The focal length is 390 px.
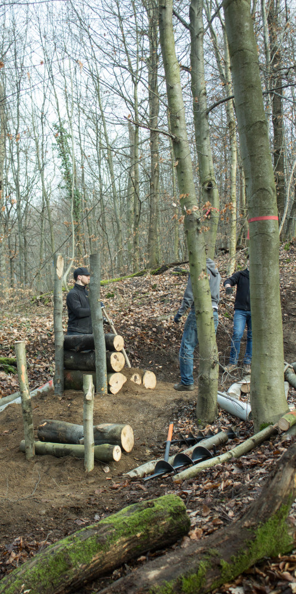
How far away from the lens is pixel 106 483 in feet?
14.1

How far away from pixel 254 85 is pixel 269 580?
13.6 ft

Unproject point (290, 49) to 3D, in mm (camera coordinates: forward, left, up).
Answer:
(16547, -6122, 10628)

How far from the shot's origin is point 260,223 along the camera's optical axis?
3.97 m

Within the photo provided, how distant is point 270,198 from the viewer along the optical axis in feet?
13.0

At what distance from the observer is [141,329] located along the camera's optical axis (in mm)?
10039

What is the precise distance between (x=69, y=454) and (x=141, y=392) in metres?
2.23

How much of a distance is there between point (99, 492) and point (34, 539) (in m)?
0.95

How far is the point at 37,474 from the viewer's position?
4590 mm

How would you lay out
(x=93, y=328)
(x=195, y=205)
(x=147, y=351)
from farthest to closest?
(x=147, y=351) → (x=93, y=328) → (x=195, y=205)

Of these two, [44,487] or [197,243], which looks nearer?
[44,487]

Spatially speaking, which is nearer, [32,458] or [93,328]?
[32,458]

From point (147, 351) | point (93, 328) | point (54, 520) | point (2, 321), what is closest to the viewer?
point (54, 520)

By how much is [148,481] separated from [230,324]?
22.3 ft

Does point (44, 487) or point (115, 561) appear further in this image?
point (44, 487)

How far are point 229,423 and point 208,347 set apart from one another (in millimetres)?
1077

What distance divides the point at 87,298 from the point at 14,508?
4485 mm

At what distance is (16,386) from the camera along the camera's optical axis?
8.02 m

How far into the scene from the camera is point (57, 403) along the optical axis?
6.71 meters

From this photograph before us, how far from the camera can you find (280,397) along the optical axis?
13.4 ft

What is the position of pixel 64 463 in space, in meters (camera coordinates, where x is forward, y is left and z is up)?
(4.79, 1.04, -2.06)

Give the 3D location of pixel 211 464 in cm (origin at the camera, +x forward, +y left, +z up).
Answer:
(390, -64, -169)

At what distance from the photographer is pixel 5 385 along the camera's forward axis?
26.1 feet
